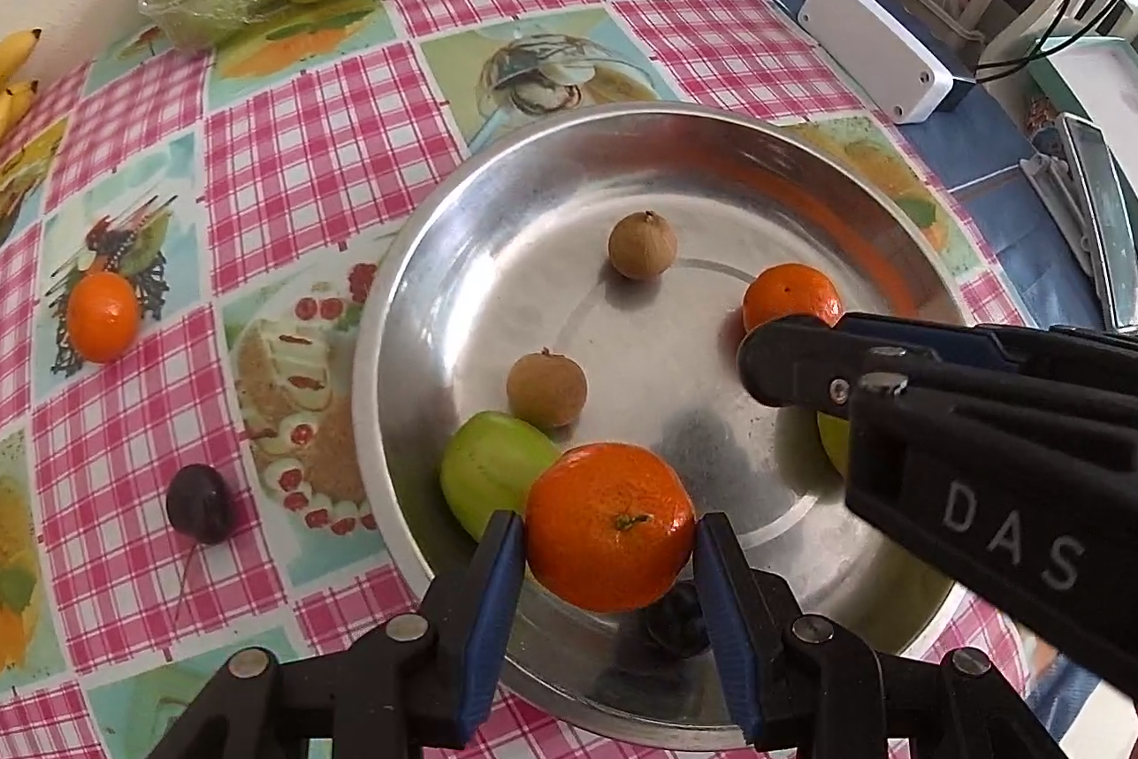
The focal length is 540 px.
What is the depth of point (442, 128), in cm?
22.4
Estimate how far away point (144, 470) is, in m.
0.152
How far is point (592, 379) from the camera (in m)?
0.192
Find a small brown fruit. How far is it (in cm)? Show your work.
Pixel: (546, 387)
Endpoints: (510, 372), (583, 406)
Size in pixels = sqrt((583 - 510)^2 + (406 - 372)^2) = 81 px
True size: about 2.5 cm
Distance = focal length * true size / size in pixels = 540 * 2.5 / 81 = 16.7 cm
